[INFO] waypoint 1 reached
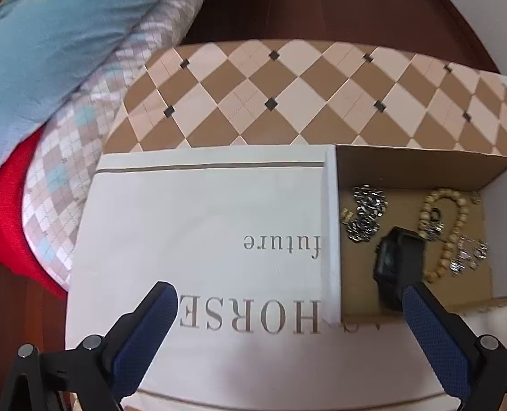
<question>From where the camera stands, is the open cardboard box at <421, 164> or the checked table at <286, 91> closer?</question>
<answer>open cardboard box</answer>
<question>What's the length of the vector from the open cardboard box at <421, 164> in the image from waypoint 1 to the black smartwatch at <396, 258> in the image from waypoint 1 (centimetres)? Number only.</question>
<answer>7.9</answer>
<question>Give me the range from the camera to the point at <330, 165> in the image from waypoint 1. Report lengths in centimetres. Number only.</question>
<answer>17.5</answer>
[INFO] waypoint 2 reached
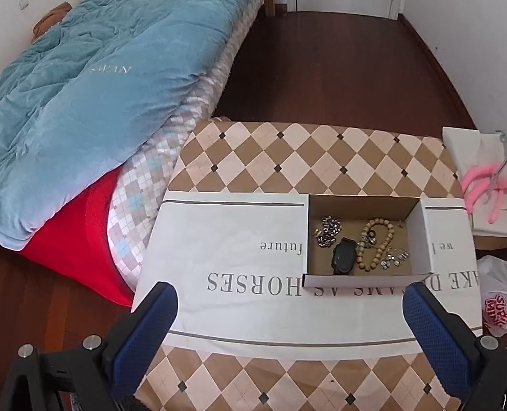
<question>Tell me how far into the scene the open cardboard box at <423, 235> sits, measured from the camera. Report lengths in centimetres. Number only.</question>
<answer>33.7</answer>
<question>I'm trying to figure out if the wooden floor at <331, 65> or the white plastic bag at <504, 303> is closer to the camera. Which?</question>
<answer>white plastic bag</answer>
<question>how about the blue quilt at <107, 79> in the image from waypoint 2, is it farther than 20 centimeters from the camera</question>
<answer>yes</answer>
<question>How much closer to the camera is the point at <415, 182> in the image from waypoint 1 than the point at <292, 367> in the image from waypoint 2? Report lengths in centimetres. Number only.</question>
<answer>11.8</answer>
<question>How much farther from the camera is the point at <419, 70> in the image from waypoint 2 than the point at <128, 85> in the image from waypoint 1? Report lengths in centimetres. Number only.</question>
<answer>99.1</answer>
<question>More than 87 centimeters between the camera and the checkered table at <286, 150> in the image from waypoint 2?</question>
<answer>no</answer>
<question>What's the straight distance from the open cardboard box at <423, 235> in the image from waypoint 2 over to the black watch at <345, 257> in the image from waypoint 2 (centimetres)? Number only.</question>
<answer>12.2</answer>
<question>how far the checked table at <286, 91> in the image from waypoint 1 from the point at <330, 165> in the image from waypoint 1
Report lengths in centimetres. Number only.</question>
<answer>15.2</answer>
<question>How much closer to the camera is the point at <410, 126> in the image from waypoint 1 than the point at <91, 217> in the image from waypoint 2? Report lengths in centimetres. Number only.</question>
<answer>18.3</answer>
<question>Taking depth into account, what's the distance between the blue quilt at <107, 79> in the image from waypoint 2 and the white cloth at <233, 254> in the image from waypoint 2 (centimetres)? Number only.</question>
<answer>41.5</answer>
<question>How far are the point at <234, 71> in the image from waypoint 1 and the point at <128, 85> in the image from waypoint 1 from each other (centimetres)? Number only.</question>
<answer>15.7</answer>
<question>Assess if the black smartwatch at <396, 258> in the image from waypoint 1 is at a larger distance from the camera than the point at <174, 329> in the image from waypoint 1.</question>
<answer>no</answer>
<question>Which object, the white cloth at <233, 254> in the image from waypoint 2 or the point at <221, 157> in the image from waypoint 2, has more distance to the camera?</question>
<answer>point at <221, 157> in the image from waypoint 2</answer>
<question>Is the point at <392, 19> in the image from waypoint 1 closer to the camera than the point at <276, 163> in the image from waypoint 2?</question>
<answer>no</answer>
